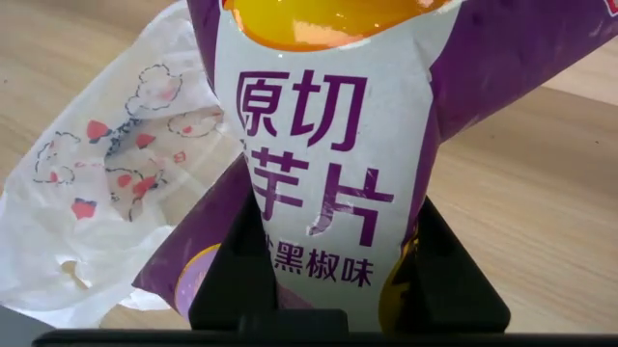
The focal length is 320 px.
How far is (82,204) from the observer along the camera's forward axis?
32.8 cm

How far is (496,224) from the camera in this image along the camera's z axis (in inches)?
13.50

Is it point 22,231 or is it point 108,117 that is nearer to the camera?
point 22,231

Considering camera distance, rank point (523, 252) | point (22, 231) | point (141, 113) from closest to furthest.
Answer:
point (22, 231) < point (523, 252) < point (141, 113)

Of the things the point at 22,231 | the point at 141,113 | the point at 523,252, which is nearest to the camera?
the point at 22,231

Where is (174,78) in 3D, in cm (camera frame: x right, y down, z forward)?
(-17.4, -12.5, 40.9)

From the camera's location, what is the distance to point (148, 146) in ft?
1.356

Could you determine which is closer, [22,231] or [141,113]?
[22,231]

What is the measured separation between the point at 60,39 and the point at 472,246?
2.481 feet

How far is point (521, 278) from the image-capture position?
0.315 metres

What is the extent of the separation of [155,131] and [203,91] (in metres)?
0.085

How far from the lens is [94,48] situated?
55.2 cm

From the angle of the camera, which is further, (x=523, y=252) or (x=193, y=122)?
(x=193, y=122)

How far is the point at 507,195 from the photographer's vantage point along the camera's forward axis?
358 millimetres

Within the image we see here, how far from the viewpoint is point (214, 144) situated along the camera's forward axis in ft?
1.334

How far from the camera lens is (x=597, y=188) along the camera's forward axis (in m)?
0.358

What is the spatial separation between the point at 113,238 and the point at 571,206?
1.558 ft

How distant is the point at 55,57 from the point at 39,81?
0.059 meters

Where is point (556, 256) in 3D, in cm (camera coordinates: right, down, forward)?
(25.9, 8.7, 32.4)

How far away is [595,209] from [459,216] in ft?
0.496

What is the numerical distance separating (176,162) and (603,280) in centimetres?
48.5

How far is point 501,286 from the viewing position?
0.312m

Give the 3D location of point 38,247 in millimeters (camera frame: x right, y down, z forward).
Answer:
(-221, 60, 256)
